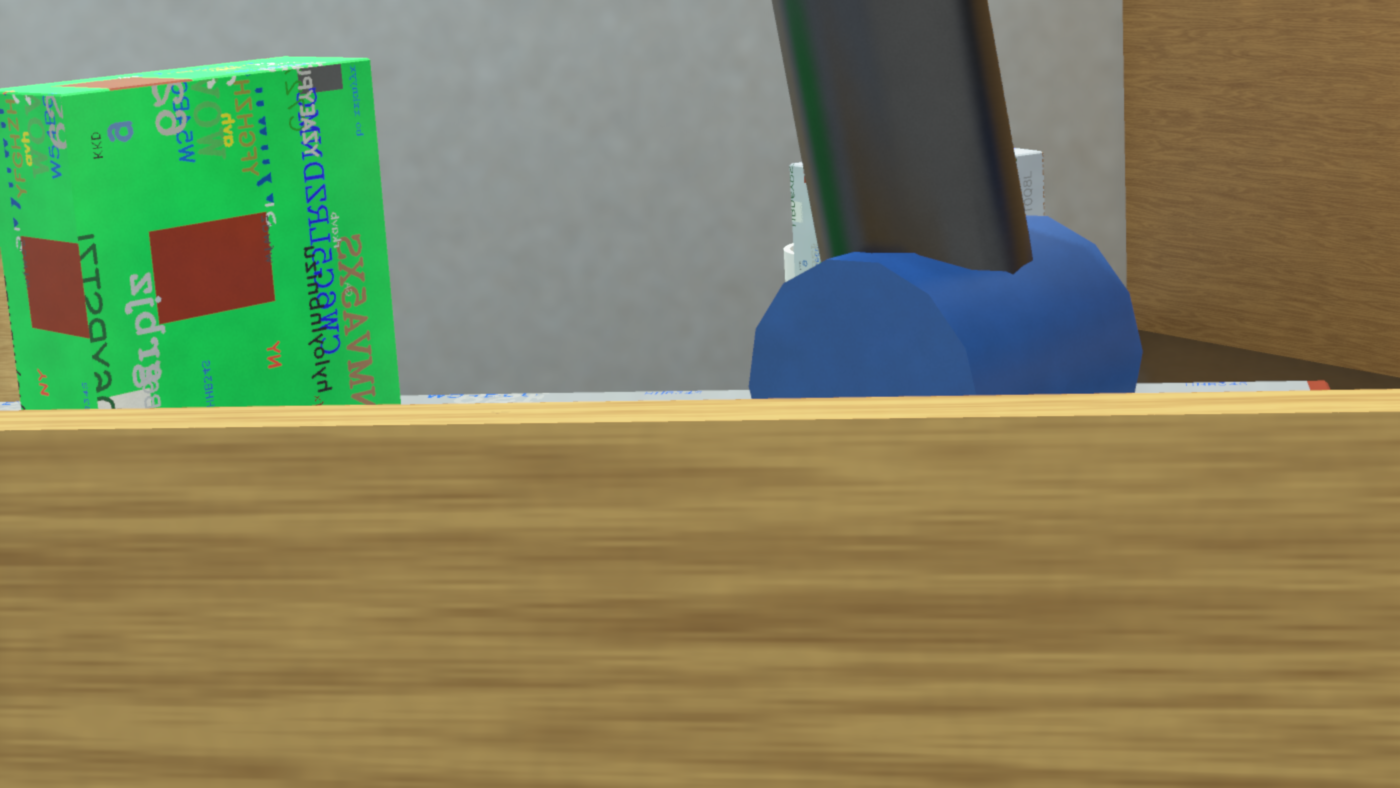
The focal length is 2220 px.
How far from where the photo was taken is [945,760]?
1.611ft

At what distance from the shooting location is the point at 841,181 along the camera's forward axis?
82.3cm

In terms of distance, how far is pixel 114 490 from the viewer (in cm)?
51.2

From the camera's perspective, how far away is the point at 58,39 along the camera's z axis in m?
3.766

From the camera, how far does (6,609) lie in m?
0.524

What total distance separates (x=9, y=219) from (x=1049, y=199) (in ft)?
14.162

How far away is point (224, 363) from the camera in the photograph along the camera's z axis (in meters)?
0.912

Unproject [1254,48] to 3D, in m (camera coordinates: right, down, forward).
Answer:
(1.192, -0.743, 4.780)

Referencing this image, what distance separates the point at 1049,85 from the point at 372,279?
4199 mm

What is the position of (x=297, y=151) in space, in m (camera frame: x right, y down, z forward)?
(-0.168, -0.101, 0.926)

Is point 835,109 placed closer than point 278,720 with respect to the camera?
No

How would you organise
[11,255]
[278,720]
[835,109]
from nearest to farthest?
[278,720] → [835,109] → [11,255]

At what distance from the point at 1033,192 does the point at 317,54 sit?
10.298ft

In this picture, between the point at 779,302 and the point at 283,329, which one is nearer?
the point at 779,302

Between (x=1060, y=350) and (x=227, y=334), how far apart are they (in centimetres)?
33.9

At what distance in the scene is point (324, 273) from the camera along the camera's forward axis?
0.943 metres

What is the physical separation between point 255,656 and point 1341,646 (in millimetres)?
243

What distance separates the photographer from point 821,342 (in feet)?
2.698

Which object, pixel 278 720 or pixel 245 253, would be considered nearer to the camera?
pixel 278 720

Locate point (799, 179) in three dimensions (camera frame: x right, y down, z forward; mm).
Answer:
(47, -102, 1053)

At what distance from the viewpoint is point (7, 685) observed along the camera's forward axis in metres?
0.529

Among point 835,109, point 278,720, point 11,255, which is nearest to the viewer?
point 278,720

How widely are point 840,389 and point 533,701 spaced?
336mm
